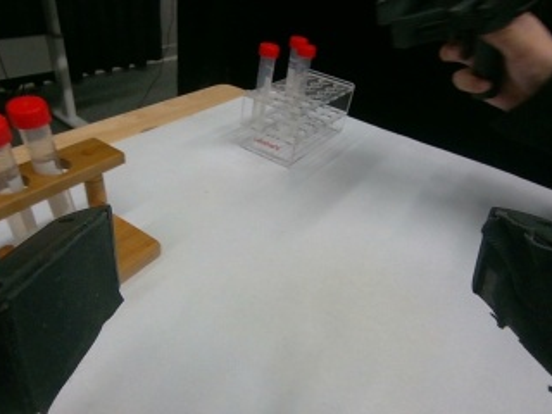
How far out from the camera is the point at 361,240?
37.0 centimetres

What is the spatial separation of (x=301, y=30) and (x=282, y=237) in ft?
3.361

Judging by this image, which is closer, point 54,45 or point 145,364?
point 145,364

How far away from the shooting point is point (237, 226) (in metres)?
0.358

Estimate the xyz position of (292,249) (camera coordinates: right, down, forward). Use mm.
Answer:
(15, 39, 344)

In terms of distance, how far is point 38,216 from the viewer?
325mm

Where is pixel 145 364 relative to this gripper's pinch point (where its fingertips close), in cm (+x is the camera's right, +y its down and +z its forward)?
(-8.8, 9.3, 12.1)

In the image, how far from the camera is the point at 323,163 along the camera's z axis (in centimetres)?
48.6

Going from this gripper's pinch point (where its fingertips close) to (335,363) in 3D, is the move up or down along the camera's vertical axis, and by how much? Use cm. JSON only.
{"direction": "down", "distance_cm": 9.9}

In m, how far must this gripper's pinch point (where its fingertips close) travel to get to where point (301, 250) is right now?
0.233

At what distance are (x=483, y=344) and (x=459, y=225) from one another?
15.7 centimetres

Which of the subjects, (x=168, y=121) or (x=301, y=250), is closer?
(x=301, y=250)

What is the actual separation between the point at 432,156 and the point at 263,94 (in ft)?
0.873

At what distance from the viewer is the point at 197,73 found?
1.531 m

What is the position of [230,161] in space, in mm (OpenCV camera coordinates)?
(-56, -56, 455)

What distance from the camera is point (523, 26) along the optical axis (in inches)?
12.48

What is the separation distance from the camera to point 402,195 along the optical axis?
0.448 m

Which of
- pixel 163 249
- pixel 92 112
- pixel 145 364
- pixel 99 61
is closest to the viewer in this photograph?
pixel 145 364

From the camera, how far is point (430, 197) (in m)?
0.455

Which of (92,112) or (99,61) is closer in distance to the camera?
(92,112)

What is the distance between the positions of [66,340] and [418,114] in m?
1.003

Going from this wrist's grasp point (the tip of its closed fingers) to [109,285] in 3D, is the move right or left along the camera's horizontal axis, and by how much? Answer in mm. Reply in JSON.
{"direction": "left", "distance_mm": 43}

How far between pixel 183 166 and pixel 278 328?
234 millimetres

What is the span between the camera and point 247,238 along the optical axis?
346 millimetres

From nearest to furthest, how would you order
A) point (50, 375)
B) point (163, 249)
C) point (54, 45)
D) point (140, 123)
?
point (50, 375) < point (163, 249) < point (140, 123) < point (54, 45)

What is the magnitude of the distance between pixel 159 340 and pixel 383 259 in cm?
20.9

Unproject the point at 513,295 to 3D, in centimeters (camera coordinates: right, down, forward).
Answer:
(5.0, 1.9, 8.0)
